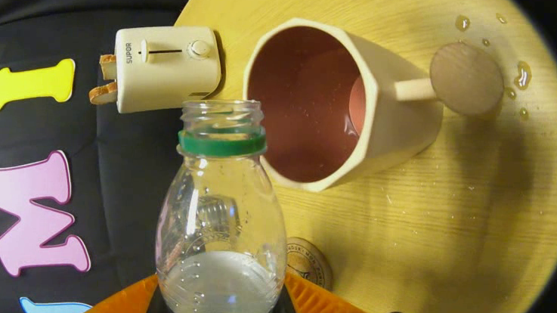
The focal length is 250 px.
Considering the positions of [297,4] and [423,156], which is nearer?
[423,156]

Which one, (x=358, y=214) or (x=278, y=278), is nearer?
(x=278, y=278)

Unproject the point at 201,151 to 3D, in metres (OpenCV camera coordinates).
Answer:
(-0.027, -0.002, 0.083)

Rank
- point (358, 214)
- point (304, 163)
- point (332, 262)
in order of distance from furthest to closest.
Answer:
point (332, 262) > point (358, 214) > point (304, 163)

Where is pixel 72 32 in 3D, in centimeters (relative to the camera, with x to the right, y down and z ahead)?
(-64.9, -51.6, 51.2)

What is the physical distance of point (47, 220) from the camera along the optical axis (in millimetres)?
390

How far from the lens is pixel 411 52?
14.3 cm

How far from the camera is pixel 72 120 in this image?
481 mm

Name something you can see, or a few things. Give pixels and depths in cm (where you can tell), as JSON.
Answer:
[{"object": "cream cup", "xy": [399, 119]}, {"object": "cream toaster", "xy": [166, 68], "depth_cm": 29.1}, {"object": "wooden desk", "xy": [413, 247], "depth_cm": 16.2}, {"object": "round coaster", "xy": [465, 79]}]

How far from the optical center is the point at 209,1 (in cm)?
39.0

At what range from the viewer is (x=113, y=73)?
1.028 feet

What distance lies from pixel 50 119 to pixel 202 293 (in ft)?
2.303

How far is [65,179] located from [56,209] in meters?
0.094

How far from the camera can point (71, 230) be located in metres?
0.422

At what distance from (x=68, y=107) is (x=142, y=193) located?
1.166 ft

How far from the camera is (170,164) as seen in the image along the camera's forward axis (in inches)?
23.63

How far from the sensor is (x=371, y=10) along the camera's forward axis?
0.510 feet

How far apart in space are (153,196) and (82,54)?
1.862 ft
